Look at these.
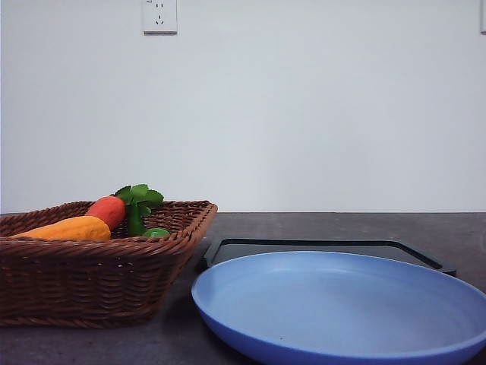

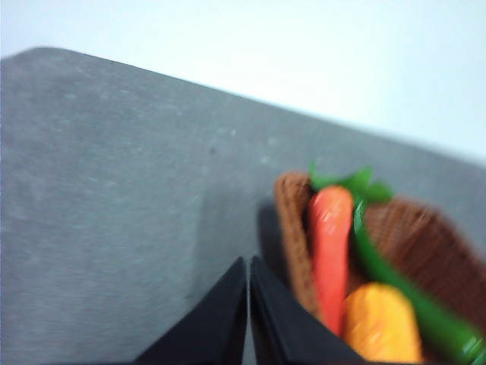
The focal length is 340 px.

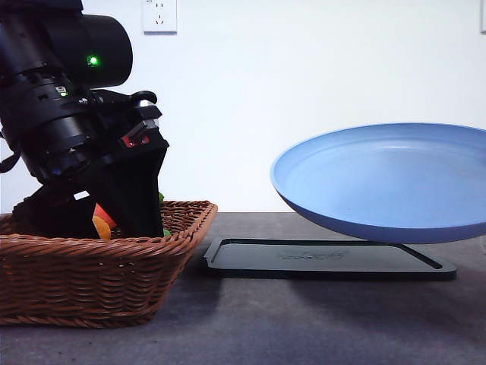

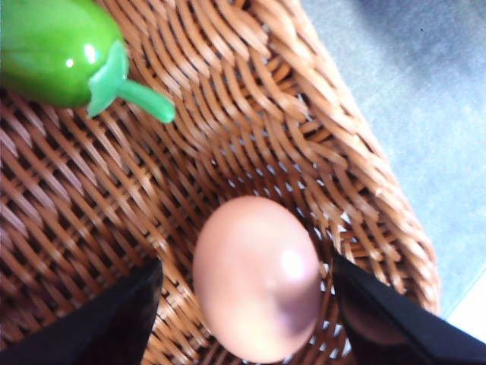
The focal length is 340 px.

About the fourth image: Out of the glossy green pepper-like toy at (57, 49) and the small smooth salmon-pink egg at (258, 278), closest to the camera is the glossy green pepper-like toy.
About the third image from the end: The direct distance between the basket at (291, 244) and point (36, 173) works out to 260 millimeters.
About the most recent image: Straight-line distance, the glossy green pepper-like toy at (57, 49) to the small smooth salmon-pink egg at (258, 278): 82 millimeters.
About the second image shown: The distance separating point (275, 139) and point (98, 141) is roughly 285 millimeters.
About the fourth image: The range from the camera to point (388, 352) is 86 millimeters.
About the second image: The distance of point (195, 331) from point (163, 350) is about 9 millimeters.
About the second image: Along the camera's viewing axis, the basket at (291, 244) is 253 millimeters out.
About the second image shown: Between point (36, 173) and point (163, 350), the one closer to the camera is point (163, 350).
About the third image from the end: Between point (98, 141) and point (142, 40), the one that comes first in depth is point (98, 141).
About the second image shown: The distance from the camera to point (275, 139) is 592 millimeters.
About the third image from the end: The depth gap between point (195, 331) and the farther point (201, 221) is 271 millimeters.
